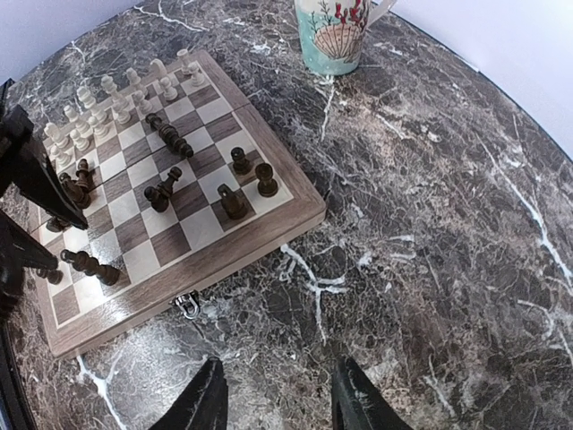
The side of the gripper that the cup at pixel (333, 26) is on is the right.
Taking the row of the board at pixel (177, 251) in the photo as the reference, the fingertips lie below it.
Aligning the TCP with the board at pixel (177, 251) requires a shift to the left.
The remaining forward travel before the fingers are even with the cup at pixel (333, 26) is 280 millimetres.
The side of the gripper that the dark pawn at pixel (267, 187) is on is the left.
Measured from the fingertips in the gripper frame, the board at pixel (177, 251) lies 84 millimetres left, 45 millimetres down and 146 millimetres forward.
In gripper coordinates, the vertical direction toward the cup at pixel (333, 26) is up.
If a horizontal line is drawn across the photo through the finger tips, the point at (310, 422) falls below it.
